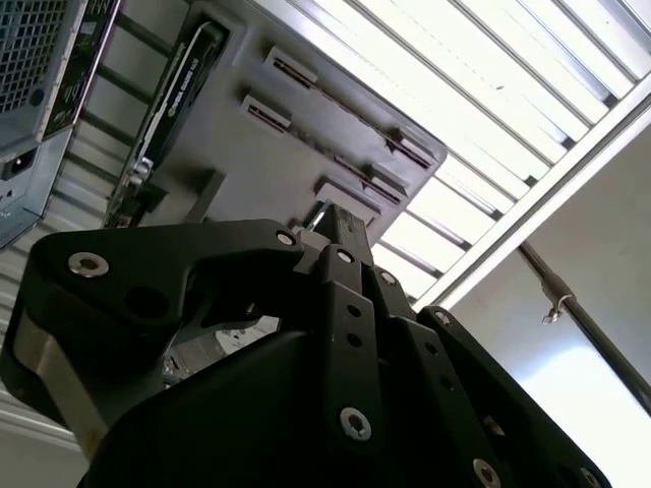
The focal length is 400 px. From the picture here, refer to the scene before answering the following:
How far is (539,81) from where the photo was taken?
0.300 meters

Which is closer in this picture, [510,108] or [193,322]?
[193,322]

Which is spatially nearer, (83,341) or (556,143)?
(83,341)

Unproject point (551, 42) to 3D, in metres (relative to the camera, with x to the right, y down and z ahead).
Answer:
(0.163, -0.144, 0.285)

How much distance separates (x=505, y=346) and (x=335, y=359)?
173.9cm

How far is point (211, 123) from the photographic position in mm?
305

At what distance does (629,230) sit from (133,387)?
1.599m

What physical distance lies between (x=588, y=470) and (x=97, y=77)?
13.81 inches

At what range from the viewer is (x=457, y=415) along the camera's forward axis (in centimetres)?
7.3

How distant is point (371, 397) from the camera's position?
0.070 metres

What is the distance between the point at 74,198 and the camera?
0.345 m

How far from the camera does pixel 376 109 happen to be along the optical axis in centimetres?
30.2

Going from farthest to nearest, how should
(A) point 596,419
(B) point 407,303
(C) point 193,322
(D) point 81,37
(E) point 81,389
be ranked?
(A) point 596,419 > (D) point 81,37 > (B) point 407,303 > (C) point 193,322 > (E) point 81,389

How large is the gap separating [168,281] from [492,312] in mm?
1596

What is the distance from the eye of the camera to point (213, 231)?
0.100 metres

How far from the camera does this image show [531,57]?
290 mm

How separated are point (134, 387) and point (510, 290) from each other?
1561mm

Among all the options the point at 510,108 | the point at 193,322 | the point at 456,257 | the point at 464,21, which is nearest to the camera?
the point at 193,322

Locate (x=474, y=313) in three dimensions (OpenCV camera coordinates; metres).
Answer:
(0.562, 0.263, 1.500)

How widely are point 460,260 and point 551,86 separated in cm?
16.4

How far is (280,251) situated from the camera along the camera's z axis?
11.0 centimetres

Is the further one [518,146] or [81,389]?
[518,146]

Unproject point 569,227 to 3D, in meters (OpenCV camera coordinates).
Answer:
(0.788, -0.052, 1.285)
